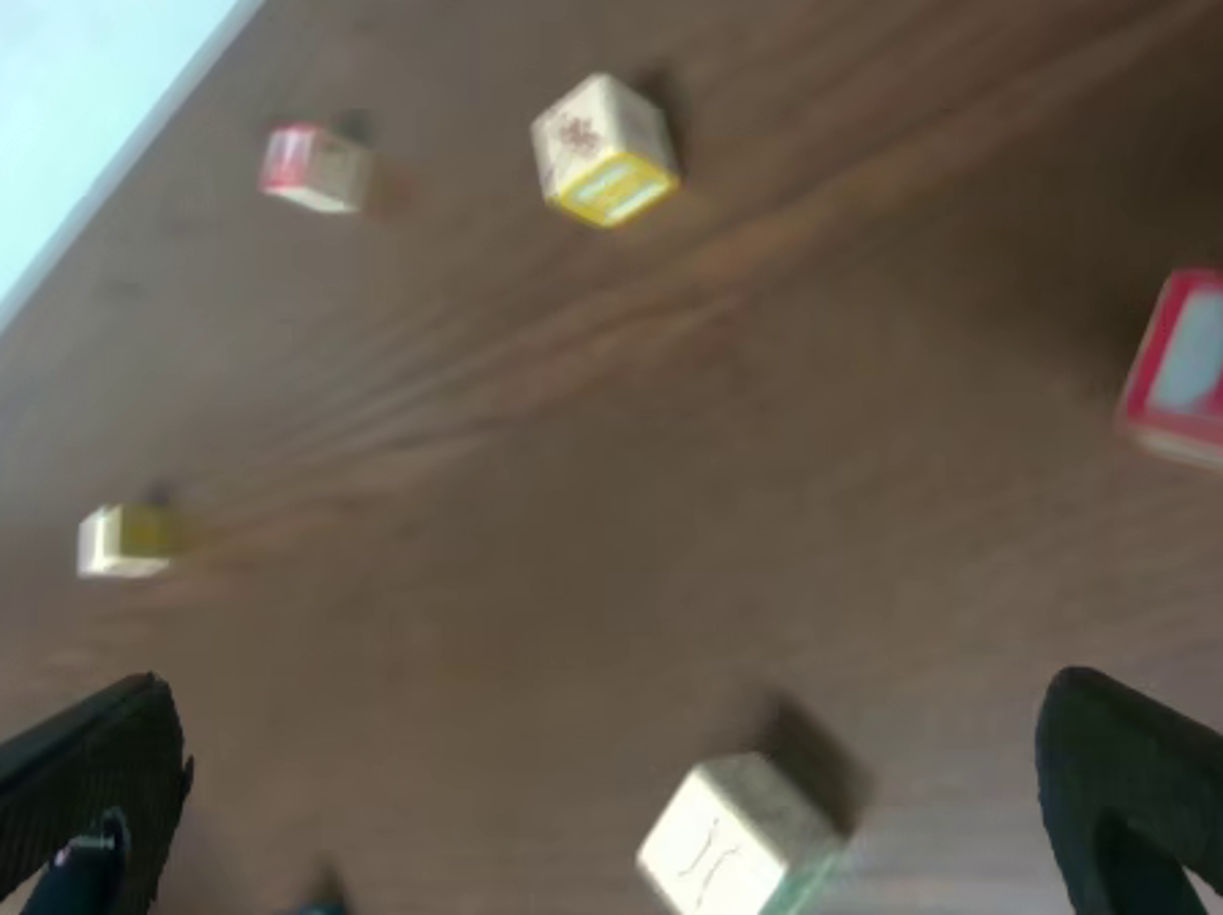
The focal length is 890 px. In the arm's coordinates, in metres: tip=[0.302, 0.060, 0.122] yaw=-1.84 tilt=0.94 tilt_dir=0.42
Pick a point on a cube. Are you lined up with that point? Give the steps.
Cube: at (317, 164)
Where the gripper would land if lowered vertically: (1005, 693)
Offset right in the image ≈ -0.261 m
Offset up in the image ≈ 0.215 m
Image right, in the arm's axes = (cos(yaw), sin(yaw)) = (cos(-1.84), sin(-1.84)) = (-0.266, -0.964)
Image up, in the arm's axes = (-sin(yaw), cos(yaw)) = (0.964, -0.266)
Move = offset right * image right + offset up * image up = -0.261 * (-0.266, -0.964) + 0.215 * (0.964, -0.266) = (0.277, 0.194) m
New position = tip + move = (0.302, 0.060) + (0.277, 0.194) = (0.579, 0.254) m
Distance to move = sqrt(0.277^2 + 0.194^2) = 0.338 m
Lined up (within 0.02 m)? 0.338 >= 0.02, so no
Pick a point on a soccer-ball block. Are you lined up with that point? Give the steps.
Soccer-ball block: at (123, 532)
Where the gripper would land if lowered vertically: (1005, 693)
Offset right in the image ≈ -0.422 m
Offset up in the image ≈ 0.064 m
Image right, in the arm's axes = (cos(yaw), sin(yaw)) = (cos(-1.84), sin(-1.84)) = (-0.266, -0.964)
Image up, in the arm's axes = (-sin(yaw), cos(yaw)) = (0.964, -0.266)
Move = offset right * image right + offset up * image up = -0.422 * (-0.266, -0.964) + 0.064 * (0.964, -0.266) = (0.174, 0.390) m
New position = tip + move = (0.302, 0.060) + (0.174, 0.390) = (0.476, 0.450) m
Distance to move = sqrt(0.174^2 + 0.390^2) = 0.427 m
Lined up (within 0.02 m)? 0.427 >= 0.02, so no
